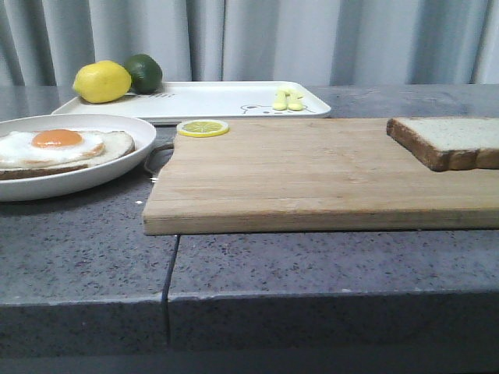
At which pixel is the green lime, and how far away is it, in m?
(146, 74), 0.650 m
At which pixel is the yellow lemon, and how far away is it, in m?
(97, 82), 0.583 m
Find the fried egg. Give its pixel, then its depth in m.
(40, 146), 0.339 m
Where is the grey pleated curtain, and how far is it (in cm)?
(44, 43), 85.2 cm
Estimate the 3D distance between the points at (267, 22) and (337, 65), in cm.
17.3
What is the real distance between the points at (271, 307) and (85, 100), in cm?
51.6
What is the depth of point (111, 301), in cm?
20.3
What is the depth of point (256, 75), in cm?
82.5
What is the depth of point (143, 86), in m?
0.657
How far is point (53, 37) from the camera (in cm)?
75.8
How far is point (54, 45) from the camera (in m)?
0.764
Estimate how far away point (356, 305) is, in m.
0.212
